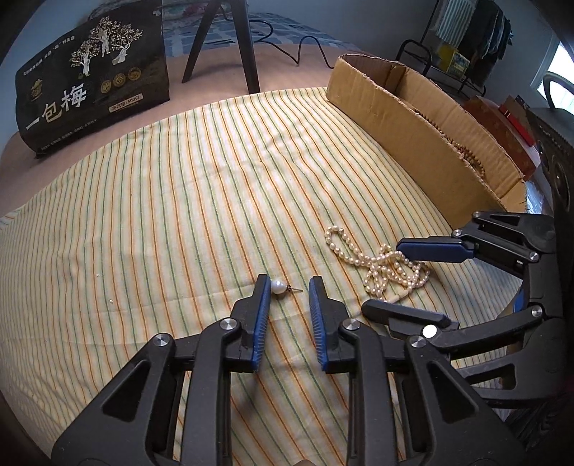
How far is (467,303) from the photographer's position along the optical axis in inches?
5.37

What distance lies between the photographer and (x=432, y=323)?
0.280 ft

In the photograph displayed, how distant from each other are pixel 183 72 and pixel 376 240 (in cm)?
36.6

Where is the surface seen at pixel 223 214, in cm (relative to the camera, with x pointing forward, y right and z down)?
(14.6, -4.4, -0.8)

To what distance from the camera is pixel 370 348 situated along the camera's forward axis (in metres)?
0.06

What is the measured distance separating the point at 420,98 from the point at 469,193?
22.4cm

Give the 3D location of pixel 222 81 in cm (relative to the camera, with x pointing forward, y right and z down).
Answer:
(25.3, -9.1, -20.5)

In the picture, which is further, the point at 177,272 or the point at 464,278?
the point at 464,278

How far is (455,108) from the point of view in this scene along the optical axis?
221 millimetres

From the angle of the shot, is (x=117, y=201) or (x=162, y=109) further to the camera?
(x=162, y=109)

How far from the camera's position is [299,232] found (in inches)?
5.76

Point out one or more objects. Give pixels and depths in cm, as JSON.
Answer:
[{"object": "striped cloth", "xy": [179, 200], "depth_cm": 14.6}, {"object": "pearl earring", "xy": [279, 286], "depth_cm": 12.3}]

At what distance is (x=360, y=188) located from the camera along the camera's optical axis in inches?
6.84

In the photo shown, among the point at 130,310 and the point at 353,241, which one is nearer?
the point at 130,310

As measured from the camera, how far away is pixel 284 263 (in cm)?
13.5

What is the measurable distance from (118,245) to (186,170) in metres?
0.08

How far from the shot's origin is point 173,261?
0.12 m

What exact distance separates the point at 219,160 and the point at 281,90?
5.44 inches
